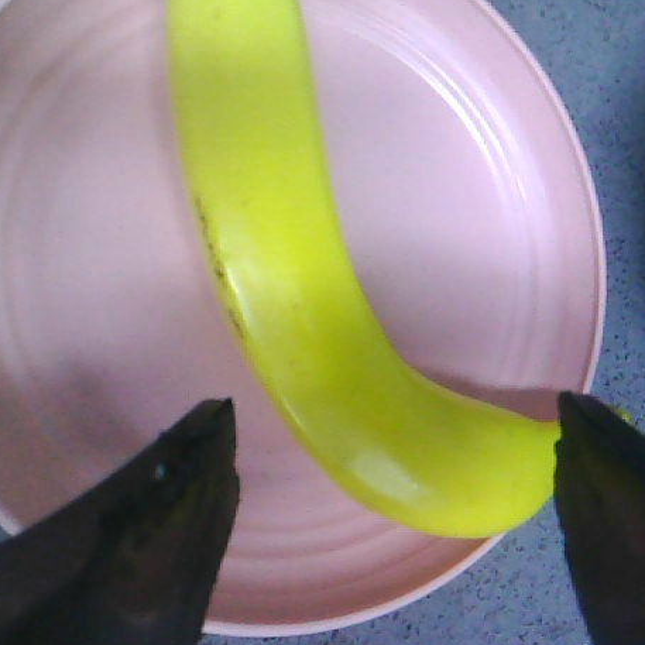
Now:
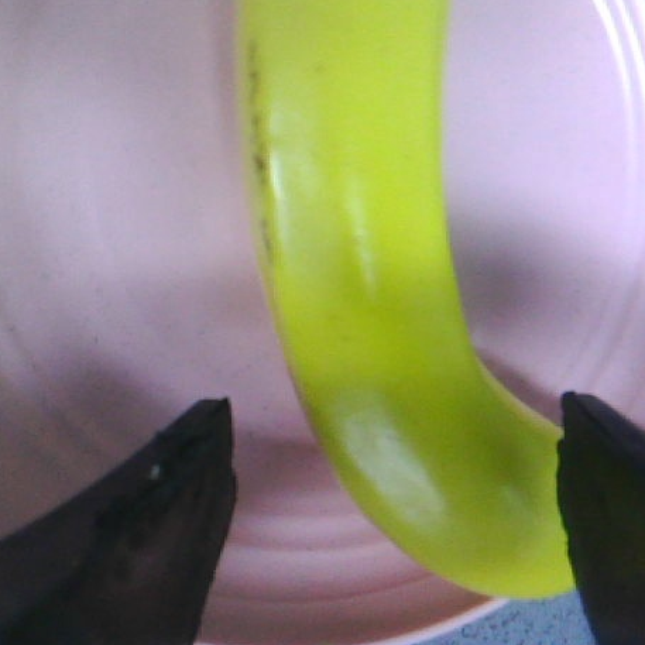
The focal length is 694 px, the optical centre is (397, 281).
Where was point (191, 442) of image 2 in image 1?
on the gripper
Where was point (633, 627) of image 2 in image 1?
on the gripper
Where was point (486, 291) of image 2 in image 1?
[417, 320]
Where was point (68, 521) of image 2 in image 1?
on the gripper
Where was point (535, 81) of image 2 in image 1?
[412, 161]
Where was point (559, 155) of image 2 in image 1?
[445, 208]
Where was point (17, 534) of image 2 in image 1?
on the gripper
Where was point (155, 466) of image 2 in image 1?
on the gripper
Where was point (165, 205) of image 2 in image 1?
[167, 317]
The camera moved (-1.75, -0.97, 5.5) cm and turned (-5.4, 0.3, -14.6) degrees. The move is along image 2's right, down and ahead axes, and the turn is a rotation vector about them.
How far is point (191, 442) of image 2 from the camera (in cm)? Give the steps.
In image 1: it moves with the camera, so can't triangulate
Estimated depth ≈ 9.4 cm
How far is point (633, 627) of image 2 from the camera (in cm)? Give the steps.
In image 1: it moves with the camera, so can't triangulate
Estimated depth ≈ 9.0 cm
